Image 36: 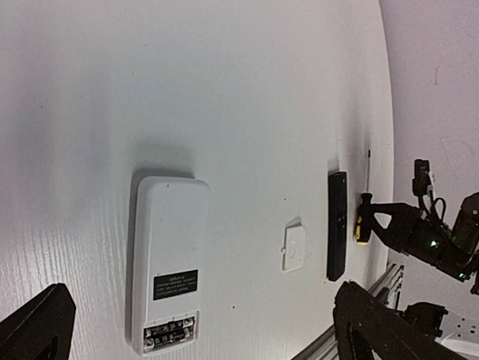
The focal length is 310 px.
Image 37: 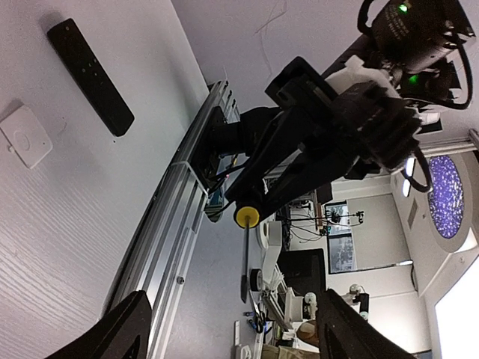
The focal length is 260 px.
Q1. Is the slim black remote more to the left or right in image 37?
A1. Left.

